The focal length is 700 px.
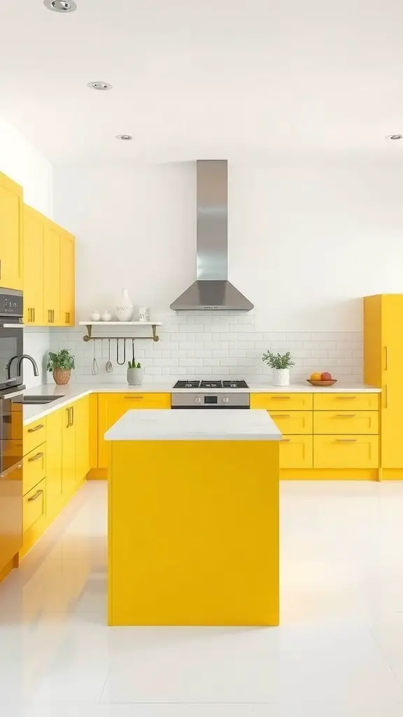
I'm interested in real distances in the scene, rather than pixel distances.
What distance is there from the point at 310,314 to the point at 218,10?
12.1 ft

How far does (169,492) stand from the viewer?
3.29 m

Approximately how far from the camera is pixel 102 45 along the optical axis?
12.8 feet

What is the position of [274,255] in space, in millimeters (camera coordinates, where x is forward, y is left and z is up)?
(6812, -711, 1003)

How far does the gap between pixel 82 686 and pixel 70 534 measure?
2059 millimetres

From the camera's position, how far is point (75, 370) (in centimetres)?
682

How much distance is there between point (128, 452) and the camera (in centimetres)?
329

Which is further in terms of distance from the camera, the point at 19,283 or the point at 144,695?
the point at 19,283

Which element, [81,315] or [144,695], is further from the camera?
[81,315]

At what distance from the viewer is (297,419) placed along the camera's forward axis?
623cm

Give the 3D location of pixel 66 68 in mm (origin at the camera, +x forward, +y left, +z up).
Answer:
(4219, 811, 1741)

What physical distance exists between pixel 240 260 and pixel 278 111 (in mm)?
1928

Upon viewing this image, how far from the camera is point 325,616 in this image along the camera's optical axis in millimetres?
3348

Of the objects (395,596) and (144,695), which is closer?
(144,695)

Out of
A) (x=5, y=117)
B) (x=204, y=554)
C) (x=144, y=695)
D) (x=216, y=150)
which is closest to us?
(x=144, y=695)

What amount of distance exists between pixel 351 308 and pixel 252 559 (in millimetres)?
4014

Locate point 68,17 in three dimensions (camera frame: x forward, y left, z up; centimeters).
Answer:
(353, 67, 172)

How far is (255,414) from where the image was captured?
4055mm

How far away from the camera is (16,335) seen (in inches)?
151

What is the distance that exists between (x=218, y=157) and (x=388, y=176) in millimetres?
1671

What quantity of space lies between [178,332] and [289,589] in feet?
11.6

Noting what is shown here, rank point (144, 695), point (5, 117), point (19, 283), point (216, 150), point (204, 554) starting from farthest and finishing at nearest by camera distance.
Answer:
point (216, 150) > point (5, 117) > point (19, 283) > point (204, 554) > point (144, 695)

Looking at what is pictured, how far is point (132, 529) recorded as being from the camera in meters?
3.29
